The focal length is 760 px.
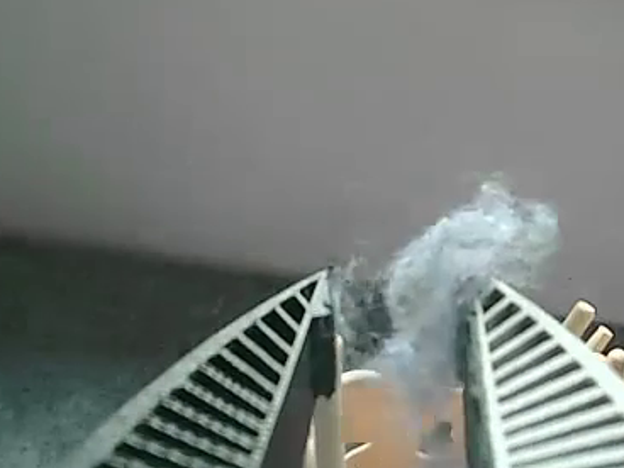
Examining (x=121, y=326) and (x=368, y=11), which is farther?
(x=121, y=326)

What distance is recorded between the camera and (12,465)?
1.206 feet

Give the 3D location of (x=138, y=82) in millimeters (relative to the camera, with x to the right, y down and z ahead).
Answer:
(-93, -82, 416)

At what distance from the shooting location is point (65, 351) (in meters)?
0.421

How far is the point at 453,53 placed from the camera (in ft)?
1.251

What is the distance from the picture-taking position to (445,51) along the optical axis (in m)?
0.381

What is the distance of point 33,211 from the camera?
1.563ft

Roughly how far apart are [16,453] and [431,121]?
256 mm

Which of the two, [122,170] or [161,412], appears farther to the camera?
[122,170]

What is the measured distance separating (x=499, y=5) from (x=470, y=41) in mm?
23

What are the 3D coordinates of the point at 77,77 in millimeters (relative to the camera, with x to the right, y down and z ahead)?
(-125, -84, 419)

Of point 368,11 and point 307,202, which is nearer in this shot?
point 368,11

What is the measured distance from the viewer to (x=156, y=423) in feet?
0.318

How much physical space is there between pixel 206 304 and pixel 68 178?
0.354 ft

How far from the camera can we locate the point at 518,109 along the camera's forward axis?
1.297 ft

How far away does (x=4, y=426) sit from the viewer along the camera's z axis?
0.383 metres

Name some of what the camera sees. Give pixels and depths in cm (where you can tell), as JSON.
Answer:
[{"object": "chopstick", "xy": [333, 460]}, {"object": "pale wall", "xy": [350, 19], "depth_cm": 38.0}]

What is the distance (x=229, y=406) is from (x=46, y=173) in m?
0.390
